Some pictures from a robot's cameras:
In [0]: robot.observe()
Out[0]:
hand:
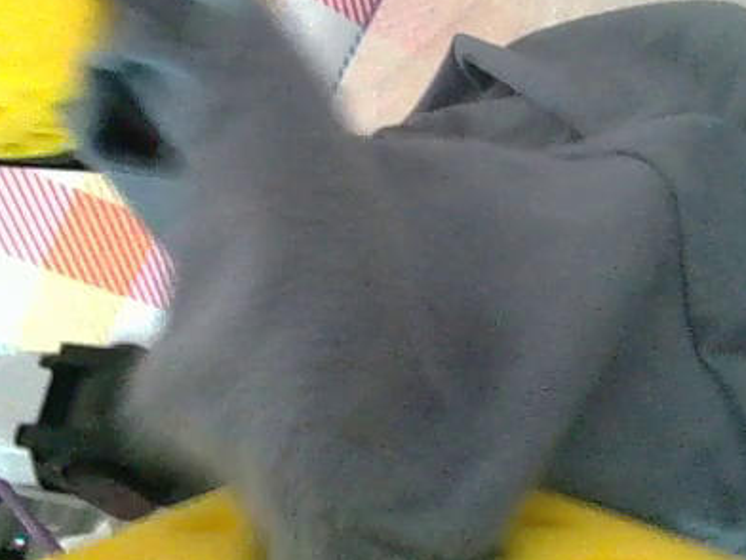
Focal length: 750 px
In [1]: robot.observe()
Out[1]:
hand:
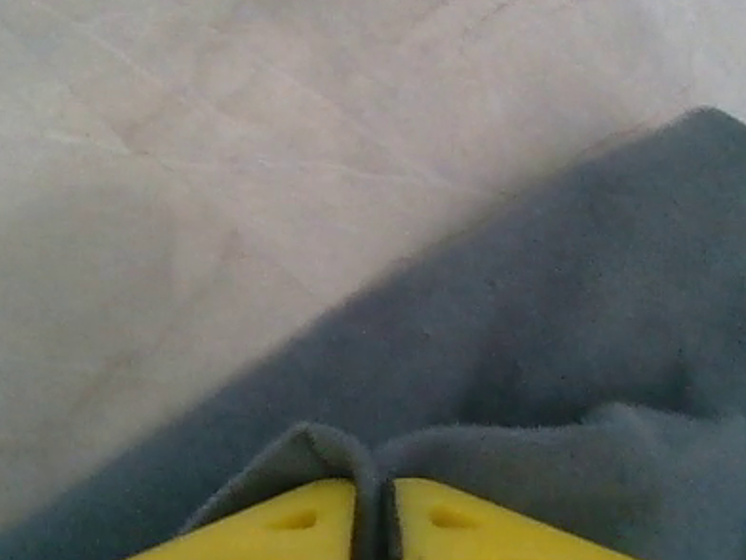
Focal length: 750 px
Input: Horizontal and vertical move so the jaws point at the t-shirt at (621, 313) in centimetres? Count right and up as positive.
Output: +4.3, +0.3
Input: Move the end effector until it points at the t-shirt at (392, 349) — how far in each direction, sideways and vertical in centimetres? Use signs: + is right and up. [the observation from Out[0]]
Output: +0.2, +2.5
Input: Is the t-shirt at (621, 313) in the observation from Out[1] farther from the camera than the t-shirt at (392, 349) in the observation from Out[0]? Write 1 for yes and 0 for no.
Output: 1
